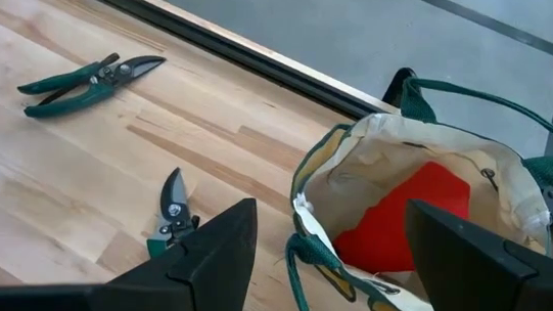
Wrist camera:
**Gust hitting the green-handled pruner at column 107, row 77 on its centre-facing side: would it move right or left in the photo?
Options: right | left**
left

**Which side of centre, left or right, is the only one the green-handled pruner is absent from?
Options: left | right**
right

